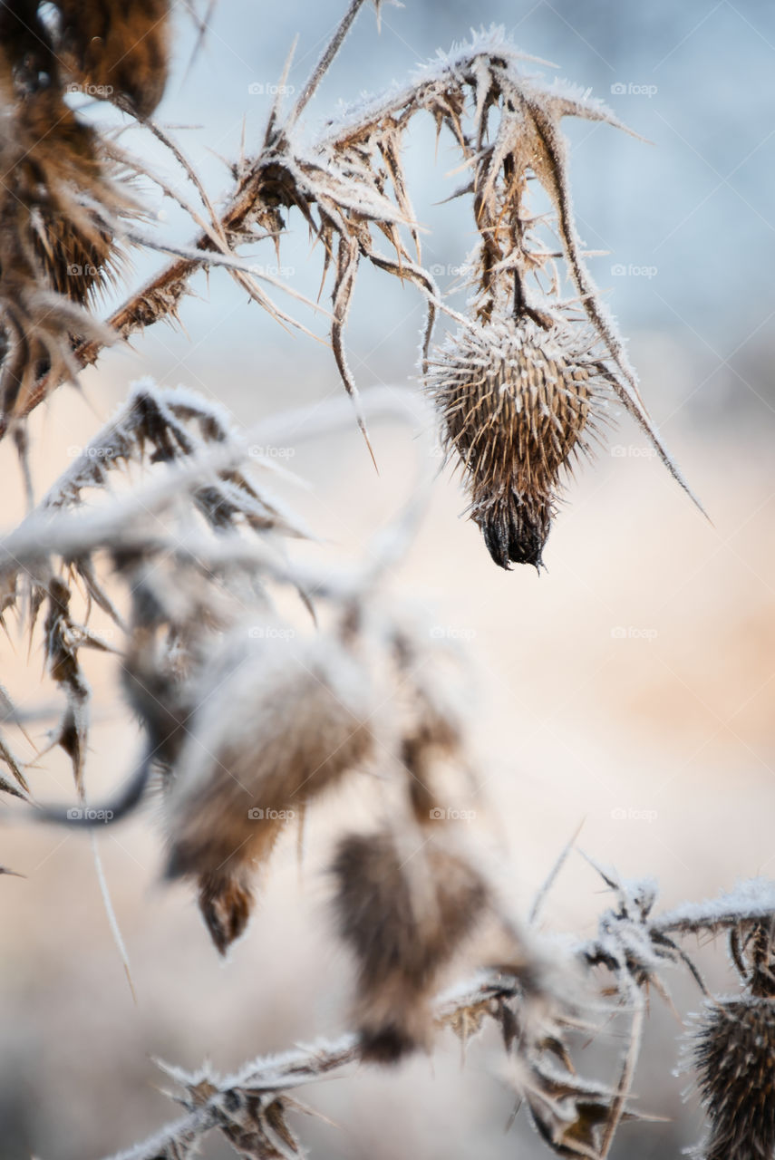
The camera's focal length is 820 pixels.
1. Between the thistle seed head at pixel column 518, row 422 and the spiky seed pod at pixel column 261, row 763, which is further from where the shot was taken? Reply in plain English.
In this photo, of the spiky seed pod at pixel column 261, row 763 and the thistle seed head at pixel column 518, row 422, the more distant one is the thistle seed head.
2. Between the point at column 157, row 604 and the thistle seed head at pixel column 518, row 422, what's the distance? Reply in plain English.
Between the point at column 157, row 604 and the thistle seed head at pixel column 518, row 422, the distance is 6.2 cm.
3. Give me the depth of the point at column 547, row 161. Reply in plain English.
From where the picture was taken, the point at column 547, row 161 is about 11.7 cm away.
